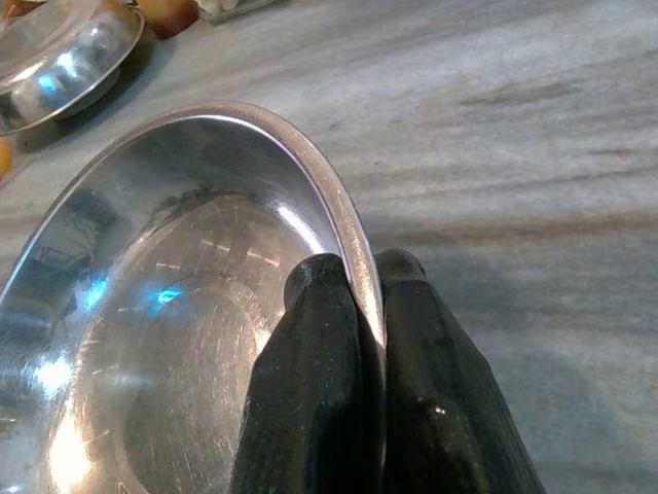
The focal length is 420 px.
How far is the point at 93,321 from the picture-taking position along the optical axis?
164 millimetres

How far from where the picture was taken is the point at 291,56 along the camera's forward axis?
9.55 inches

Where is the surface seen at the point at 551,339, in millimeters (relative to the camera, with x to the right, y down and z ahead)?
(59, 26, 110)

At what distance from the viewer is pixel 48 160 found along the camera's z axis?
290 millimetres

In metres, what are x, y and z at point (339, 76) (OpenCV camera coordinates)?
(0.005, -0.083, 0.210)

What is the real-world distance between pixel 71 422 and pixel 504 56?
0.22m

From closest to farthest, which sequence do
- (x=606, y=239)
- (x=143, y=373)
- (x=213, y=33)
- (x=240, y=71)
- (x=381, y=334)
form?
(x=381, y=334)
(x=606, y=239)
(x=143, y=373)
(x=240, y=71)
(x=213, y=33)

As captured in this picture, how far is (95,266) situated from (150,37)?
27.3 cm

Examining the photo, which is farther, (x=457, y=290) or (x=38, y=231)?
(x=38, y=231)

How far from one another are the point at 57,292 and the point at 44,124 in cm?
23.4

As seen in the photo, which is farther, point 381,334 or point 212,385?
point 212,385

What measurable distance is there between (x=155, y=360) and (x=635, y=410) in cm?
14.2

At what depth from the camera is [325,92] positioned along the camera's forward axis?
0.681 ft

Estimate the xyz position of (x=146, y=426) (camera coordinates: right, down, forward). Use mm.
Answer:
(-63, 63, 142)

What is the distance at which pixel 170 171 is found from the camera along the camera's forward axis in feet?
0.48

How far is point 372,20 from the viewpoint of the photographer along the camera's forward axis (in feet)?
0.75

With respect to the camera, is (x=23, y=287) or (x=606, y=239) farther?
(x=23, y=287)

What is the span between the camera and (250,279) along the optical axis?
13.8 cm

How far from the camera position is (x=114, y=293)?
6.43 inches

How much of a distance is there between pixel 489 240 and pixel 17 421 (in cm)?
18.2

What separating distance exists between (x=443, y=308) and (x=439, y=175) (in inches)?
3.67

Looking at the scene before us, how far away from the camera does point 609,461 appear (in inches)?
3.61

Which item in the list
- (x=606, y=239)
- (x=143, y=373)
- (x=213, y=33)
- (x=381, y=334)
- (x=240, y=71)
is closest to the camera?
(x=381, y=334)
